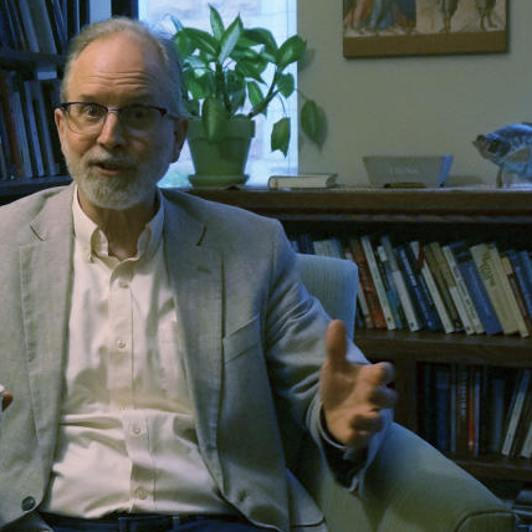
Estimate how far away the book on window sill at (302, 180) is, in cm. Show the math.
Endpoints: (267, 182), (336, 181)
Real size ≈ 18.2 cm
Apparent size = √((336 − 267)² + (182 − 181)²) = 69 px
Focal length ≈ 1060 px
Distance = focal length × real size ÷ apparent size = 1060 × 18.2 ÷ 69 = 279.6 cm
